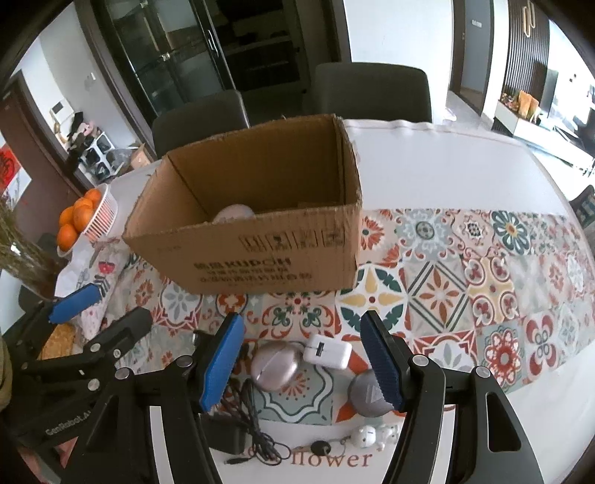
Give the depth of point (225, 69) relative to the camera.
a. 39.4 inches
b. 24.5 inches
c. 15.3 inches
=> a
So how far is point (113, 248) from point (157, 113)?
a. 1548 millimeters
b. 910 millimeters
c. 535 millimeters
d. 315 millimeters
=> a
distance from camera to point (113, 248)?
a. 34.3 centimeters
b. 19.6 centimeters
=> a
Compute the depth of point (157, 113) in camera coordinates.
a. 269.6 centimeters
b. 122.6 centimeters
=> b
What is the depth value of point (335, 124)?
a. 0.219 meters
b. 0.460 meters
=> a
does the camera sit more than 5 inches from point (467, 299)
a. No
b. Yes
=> b
